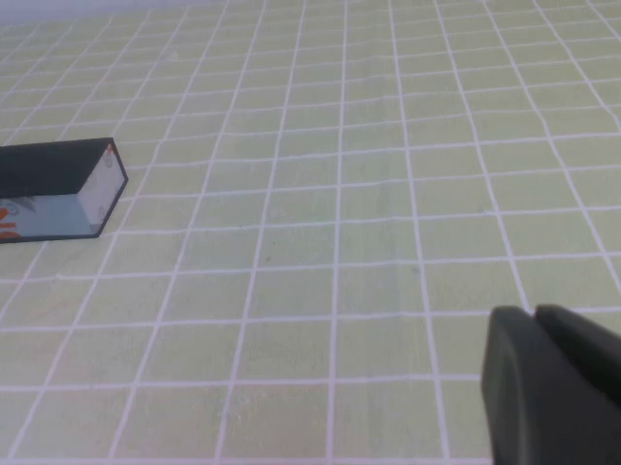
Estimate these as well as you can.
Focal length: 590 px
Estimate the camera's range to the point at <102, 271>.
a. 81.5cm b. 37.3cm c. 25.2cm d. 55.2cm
b.
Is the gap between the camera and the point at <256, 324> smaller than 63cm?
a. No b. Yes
b.
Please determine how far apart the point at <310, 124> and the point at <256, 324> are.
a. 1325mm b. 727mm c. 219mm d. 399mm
c.
